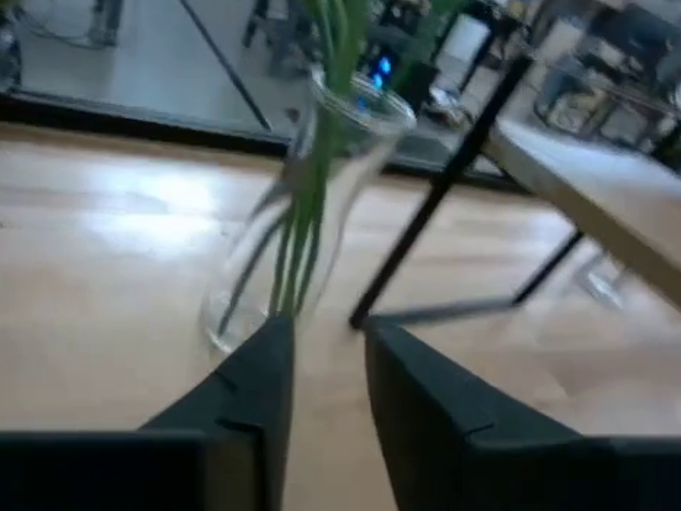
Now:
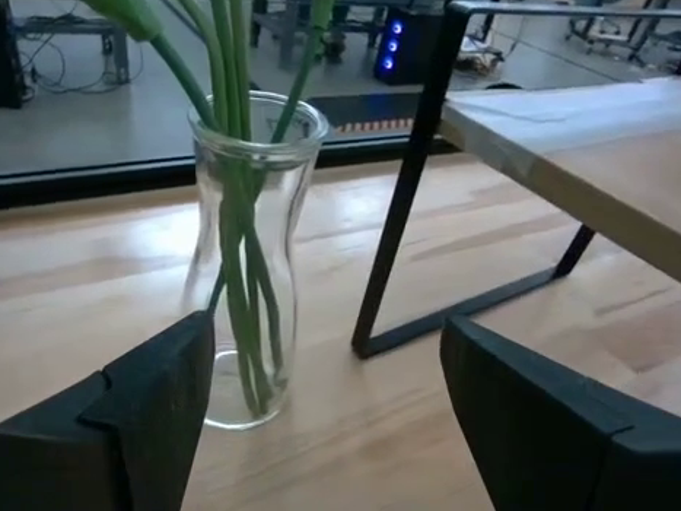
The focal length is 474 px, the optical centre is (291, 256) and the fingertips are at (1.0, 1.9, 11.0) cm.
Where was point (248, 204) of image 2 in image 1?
[328, 164]
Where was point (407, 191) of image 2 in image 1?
[428, 202]
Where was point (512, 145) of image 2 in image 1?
[547, 172]
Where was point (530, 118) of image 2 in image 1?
[555, 157]
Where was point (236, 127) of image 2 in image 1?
[344, 90]
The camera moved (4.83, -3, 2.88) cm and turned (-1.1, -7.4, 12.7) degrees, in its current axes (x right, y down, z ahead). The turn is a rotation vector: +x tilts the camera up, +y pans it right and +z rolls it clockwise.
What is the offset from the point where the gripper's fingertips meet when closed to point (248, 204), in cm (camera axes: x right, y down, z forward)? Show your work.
Same point in image 1: (328, 164)
Lens distortion: small
Corrected for the turn = (328, 164) rotated by (1.1, 7.4, -12.7) degrees = (368, 140)
Parallax in x = 368 - 248 = 120 px
Pixels from centre = 368 - 291 = 77 px
Depth = (focal length * move right - pixels from centre * move ahead) / parallax = (474 * 4.83 - 77 * 2.88) / 120 = (2289.42 - 221.76) / 120 = 2067.66 / 120 = 17.2 cm
Right of the camera = (x - centre x) * depth / focal length = (248 - 291) * 17.2 / 474 = -1.6 cm
Down from the camera = (y - centre y) * depth / focal length = (204 - 256) * 17.2 / 474 = -1.9 cm
From the fingertips = (right, down, depth) - fingertips = (-1.6, -1.9, 17.2) - (1.0, 1.9, 11.0) = (-2.6, -3.8, 6.2) cm
Between the fingers? no
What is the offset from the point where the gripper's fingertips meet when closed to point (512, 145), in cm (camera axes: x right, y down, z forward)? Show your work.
Same point in image 1: (547, 172)
Lens distortion: small
Corrected for the turn = (547, 172) rotated by (1.1, 7.4, -12.7) degrees = (605, 89)
Parallax in x = 605 - 512 = 93 px
Pixels from centre = 605 - 291 = 314 px
Depth = (focal length * move right - pixels from centre * move ahead) / parallax = (474 * 4.83 - 314 * 2.88) / 93 = (2289.42 - 904.32) / 93 = 1385.1 / 93 = 14.9 cm
Right of the camera = (x - centre x) * depth / focal length = (512 - 291) * 14.9 / 474 = 6.9 cm
Down from the camera = (y - centre y) * depth / focal length = (145 - 256) * 14.9 / 474 = -3.5 cm
From the fingertips = (right, down, depth) - fingertips = (6.9, -3.5, 14.9) - (1.0, 1.9, 11.0) = (5.9, -5.4, 3.9) cm
Between the fingers? no
